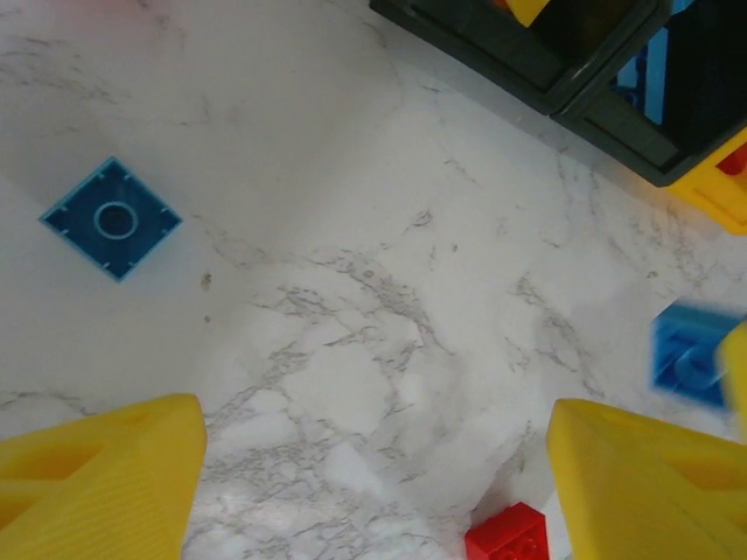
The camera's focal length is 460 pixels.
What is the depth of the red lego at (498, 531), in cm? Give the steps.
Actual size ≈ 4.6 cm
Endpoints: (468, 531), (545, 531)
Size in pixels = 545 − 468 = 77 px
Depth = focal length × actual size ÷ size in pixels = 460 × 4.6 ÷ 77 = 27.5 cm
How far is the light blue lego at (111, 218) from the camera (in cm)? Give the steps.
Actual size ≈ 3.0 cm
Endpoints: (80, 250), (144, 185)
Size in pixels = √((144 − 80)² + (250 − 185)²) = 91 px
Depth = focal length × actual size ÷ size in pixels = 460 × 3.0 ÷ 91 = 15.2 cm
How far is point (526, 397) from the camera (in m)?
0.291
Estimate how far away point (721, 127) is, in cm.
28.2
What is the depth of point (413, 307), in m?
0.246
